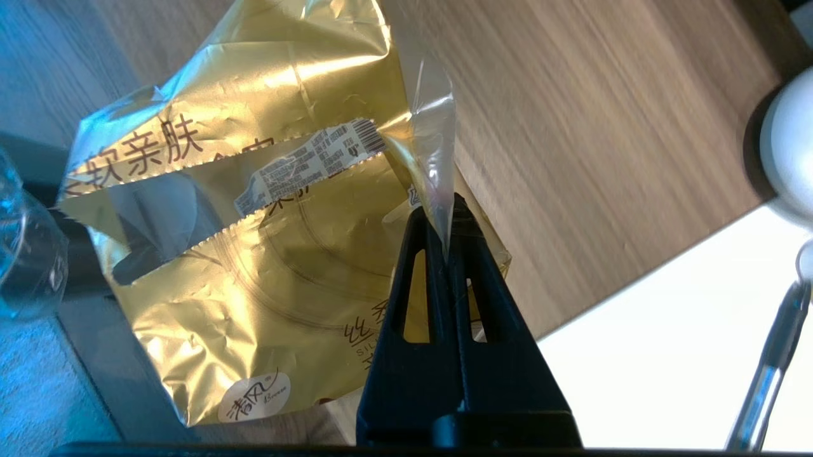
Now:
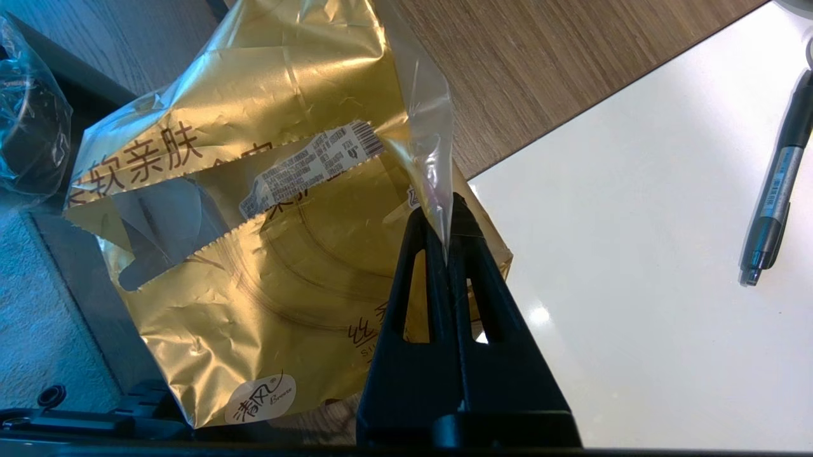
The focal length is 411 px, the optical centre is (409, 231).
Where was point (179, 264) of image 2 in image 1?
moved
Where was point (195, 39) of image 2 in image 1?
hidden
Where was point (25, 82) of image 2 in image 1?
[21, 218]
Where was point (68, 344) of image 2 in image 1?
[77, 404]
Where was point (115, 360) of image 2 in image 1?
[122, 419]
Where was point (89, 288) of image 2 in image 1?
[95, 350]
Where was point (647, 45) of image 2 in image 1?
[627, 241]
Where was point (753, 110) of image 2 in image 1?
[730, 307]
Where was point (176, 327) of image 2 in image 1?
moved
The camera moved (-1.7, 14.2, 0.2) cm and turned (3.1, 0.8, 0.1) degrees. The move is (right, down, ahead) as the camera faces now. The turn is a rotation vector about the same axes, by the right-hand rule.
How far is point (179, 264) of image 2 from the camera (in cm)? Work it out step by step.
Match in image 1: it moved, so can't triangulate
Depth ≈ 13.7 cm
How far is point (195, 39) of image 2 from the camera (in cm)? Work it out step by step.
Match in image 1: hidden, so can't triangulate
Depth ≈ 68.6 cm
